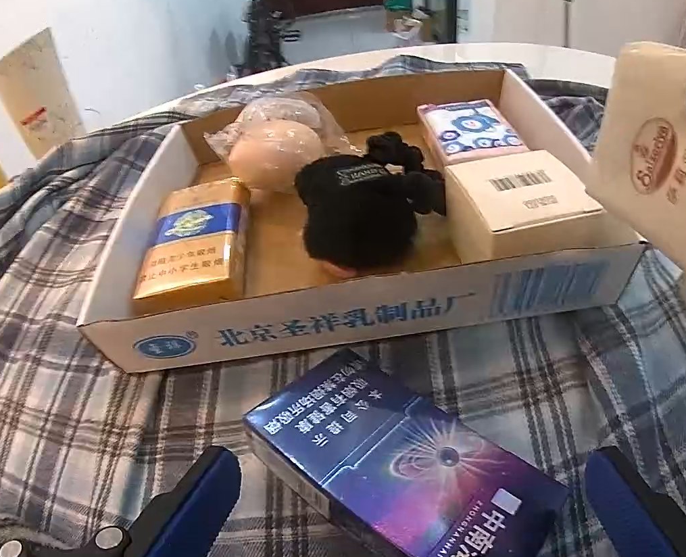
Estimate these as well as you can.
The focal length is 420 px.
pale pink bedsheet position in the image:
no pale pink bedsheet visible
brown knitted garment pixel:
no brown knitted garment in this image
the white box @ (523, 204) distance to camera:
14.8 cm
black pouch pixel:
(357, 218)
